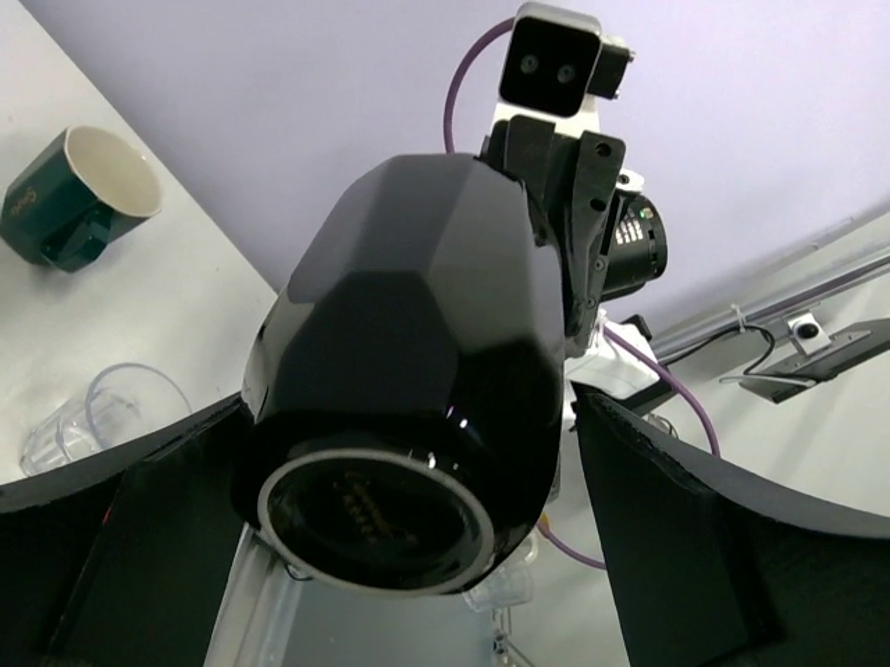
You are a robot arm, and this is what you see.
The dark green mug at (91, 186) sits 38.3 cm from the gripper's fingertips.
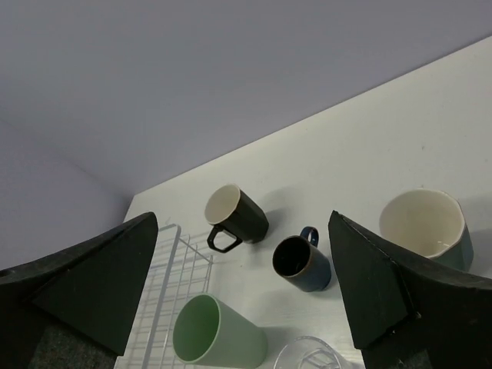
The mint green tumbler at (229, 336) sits 29.1 cm from the gripper's fingertips.
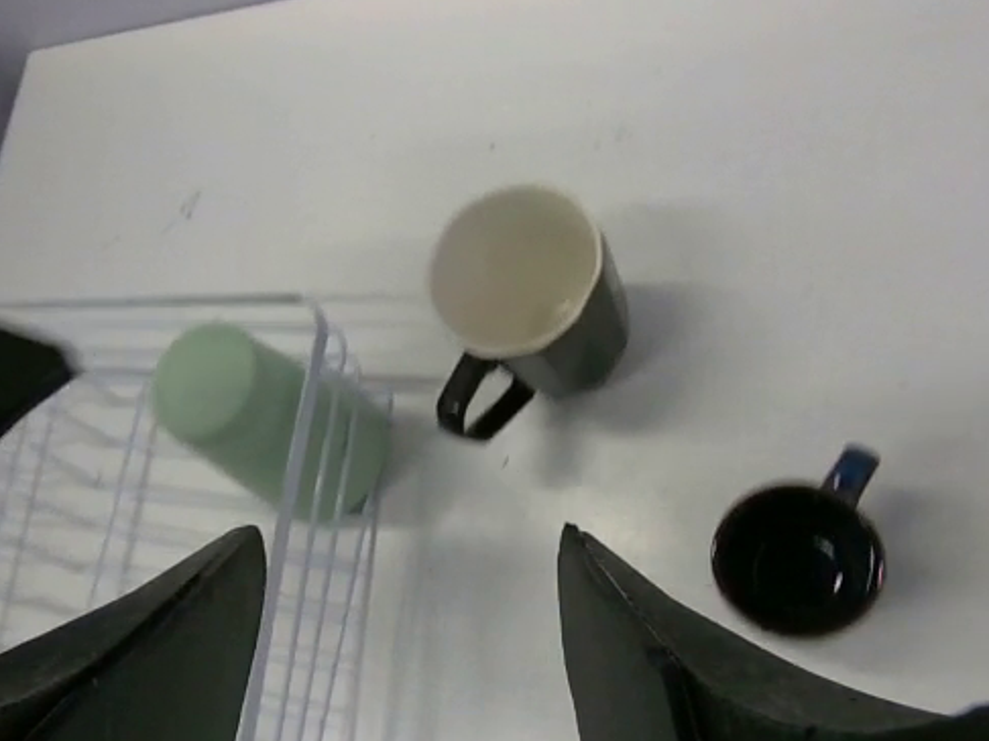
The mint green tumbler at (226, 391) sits 24.6 cm from the gripper's fingertips.
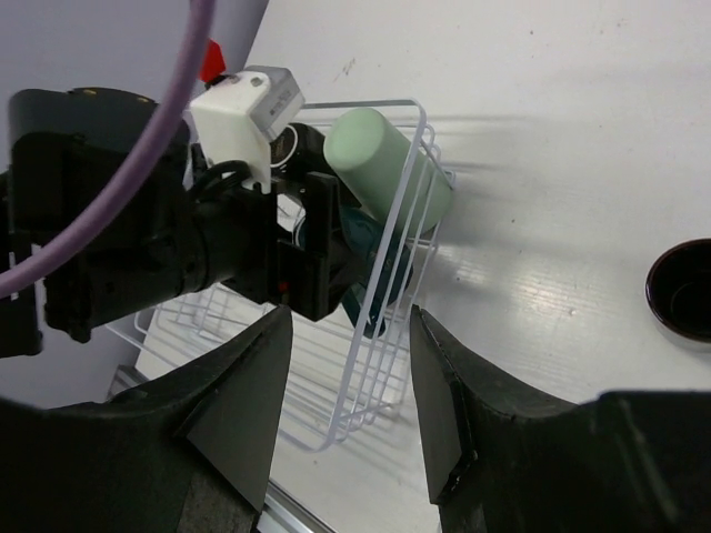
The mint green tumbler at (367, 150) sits 23.3 cm from the gripper's fingertips.
